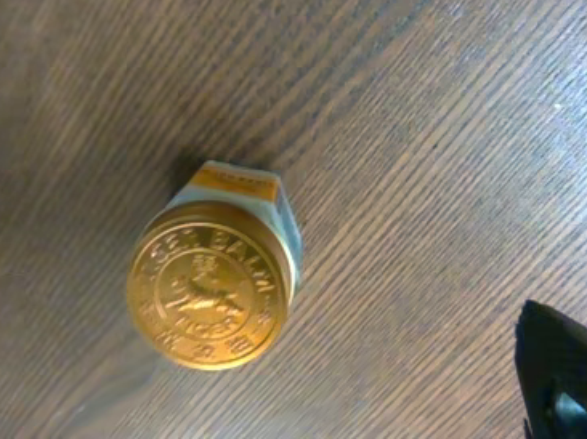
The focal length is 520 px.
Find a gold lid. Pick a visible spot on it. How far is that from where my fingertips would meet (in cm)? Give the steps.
Where the fingertips would meet: at (223, 339), depth ≈ 9.5 cm
Gold lid: at (209, 285), depth ≈ 11.9 cm
Forward = object depth − fingertip depth = 11.9 − 9.5 = 2.4 cm
Right of the fingertips ≈ -0.3 cm
Down from the fingertips ≈ -0.4 cm
Distance = √(forward² + right² + down²) = √(2.4² + (-0.3)² + (-0.4)²) = 2.5 cm
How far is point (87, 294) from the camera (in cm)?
18.5
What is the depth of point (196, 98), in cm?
16.4
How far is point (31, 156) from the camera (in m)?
0.177
